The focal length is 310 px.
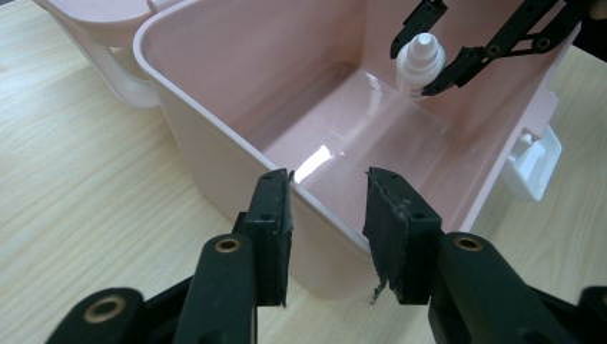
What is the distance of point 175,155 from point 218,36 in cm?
11.1

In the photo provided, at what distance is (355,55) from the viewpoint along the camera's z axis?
311mm

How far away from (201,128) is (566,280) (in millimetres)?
285

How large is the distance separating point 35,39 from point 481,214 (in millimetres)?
435

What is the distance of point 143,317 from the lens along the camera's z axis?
0.188 feet

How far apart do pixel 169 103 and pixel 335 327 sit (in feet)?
0.546

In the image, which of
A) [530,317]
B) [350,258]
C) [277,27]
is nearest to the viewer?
[530,317]

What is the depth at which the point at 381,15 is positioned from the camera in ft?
0.888

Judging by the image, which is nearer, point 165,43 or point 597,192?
point 165,43

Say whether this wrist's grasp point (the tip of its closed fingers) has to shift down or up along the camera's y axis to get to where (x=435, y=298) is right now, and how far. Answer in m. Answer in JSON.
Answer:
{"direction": "down", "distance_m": 0.022}

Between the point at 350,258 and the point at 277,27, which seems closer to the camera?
the point at 350,258

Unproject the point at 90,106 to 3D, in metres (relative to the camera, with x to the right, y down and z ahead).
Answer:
(-0.182, -0.056, 0.263)

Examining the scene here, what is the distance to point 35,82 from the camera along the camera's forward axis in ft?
0.883

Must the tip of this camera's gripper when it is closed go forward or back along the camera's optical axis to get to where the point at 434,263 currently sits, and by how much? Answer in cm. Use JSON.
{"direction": "back", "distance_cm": 4.2}

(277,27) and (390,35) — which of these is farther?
(390,35)

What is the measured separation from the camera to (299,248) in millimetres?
150

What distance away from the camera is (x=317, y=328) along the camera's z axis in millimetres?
199

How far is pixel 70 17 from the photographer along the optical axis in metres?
0.144

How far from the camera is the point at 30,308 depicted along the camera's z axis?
7.35 inches

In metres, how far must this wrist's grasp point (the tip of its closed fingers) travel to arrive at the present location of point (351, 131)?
0.174

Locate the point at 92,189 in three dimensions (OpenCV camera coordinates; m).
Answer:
(-0.156, 0.013, 0.227)

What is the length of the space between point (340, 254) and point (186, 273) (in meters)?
0.141

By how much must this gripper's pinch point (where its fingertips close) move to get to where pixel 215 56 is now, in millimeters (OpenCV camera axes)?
(-62, -76, 70)

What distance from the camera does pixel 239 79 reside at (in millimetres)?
215

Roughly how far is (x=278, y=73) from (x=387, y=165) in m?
0.118

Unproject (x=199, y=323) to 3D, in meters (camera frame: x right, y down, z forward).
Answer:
(-0.016, 0.024, 0.049)

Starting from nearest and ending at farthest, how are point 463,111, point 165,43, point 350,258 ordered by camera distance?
1. point 350,258
2. point 165,43
3. point 463,111
